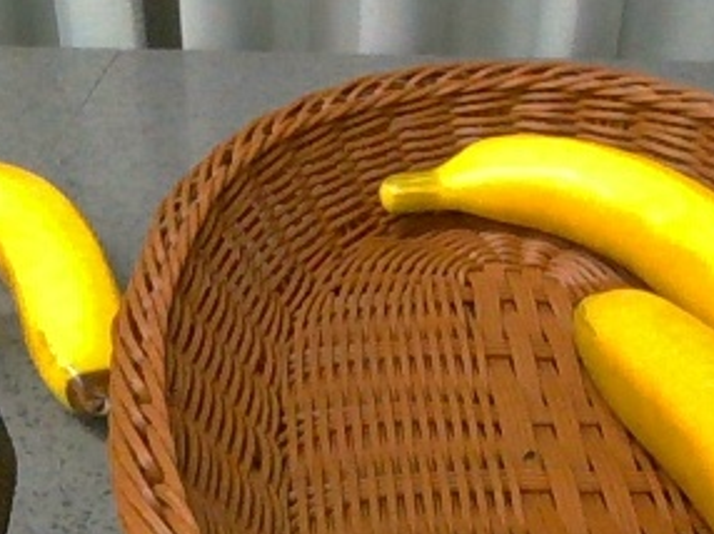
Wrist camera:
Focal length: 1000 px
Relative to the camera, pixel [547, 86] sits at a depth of 41.1 centimeters.
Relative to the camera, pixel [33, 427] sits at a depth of 32.5 centimeters.
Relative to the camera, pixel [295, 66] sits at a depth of 59.9 centimeters.
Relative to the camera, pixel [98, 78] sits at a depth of 57.7 centimeters.
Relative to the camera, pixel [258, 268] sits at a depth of 35.6 centimeters.
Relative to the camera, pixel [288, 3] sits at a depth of 63.6 centimeters.
